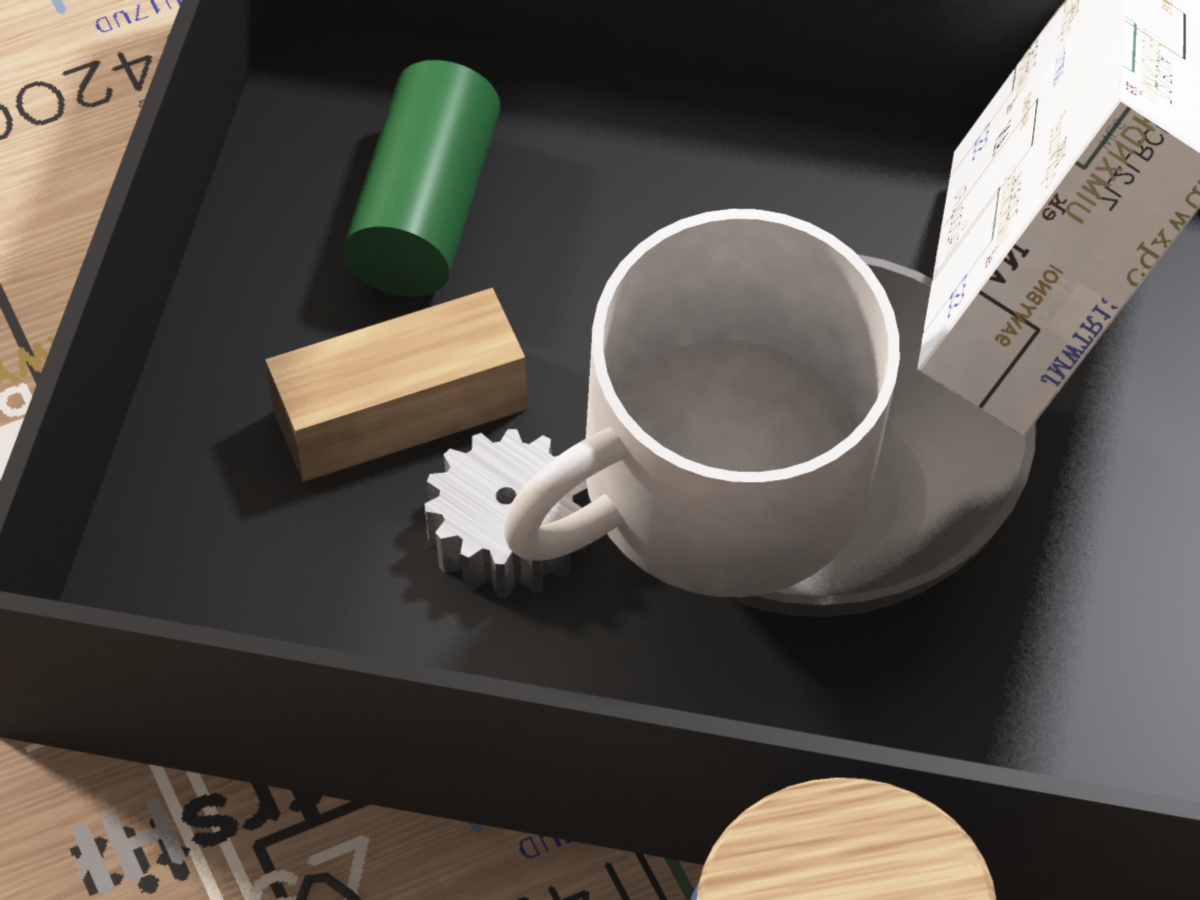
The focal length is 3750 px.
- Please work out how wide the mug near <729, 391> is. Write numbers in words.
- eight centimetres
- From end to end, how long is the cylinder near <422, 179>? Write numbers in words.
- eight centimetres
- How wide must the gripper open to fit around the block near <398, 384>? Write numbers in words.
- four centimetres
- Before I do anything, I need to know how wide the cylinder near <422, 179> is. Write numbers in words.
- three centimetres
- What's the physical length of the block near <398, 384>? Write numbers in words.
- eight centimetres
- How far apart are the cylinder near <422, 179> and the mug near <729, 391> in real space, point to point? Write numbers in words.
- fourteen centimetres
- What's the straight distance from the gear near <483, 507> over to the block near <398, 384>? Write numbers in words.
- five centimetres
